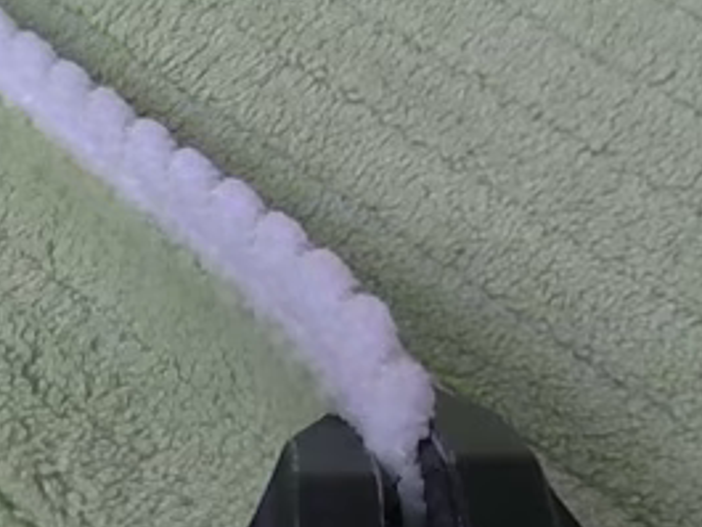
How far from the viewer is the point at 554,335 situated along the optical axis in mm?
111

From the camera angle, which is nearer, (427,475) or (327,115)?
(427,475)

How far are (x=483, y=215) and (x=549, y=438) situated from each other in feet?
0.086

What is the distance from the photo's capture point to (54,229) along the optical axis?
11.3 centimetres

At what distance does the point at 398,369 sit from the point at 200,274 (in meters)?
0.029

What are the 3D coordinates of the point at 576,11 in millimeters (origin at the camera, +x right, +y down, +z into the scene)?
(27, -30, 129)

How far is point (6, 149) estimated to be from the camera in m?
0.118

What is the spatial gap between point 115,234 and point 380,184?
0.100ft

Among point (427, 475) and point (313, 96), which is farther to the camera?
point (313, 96)

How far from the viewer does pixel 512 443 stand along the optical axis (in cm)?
7.7

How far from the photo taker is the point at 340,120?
0.125 meters

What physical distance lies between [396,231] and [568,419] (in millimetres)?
28

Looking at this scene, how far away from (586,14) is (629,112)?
1.5cm

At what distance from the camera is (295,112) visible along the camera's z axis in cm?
12.6

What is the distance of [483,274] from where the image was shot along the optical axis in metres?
0.115

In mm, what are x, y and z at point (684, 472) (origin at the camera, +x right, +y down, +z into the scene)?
(32, 21, 103)

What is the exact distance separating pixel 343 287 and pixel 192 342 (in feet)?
0.070

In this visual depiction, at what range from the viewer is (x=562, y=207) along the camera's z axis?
118 millimetres

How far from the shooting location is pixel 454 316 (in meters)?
0.113

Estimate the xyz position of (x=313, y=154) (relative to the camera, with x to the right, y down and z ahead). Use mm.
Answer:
(-5, -12, 123)

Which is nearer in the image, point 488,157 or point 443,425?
point 443,425
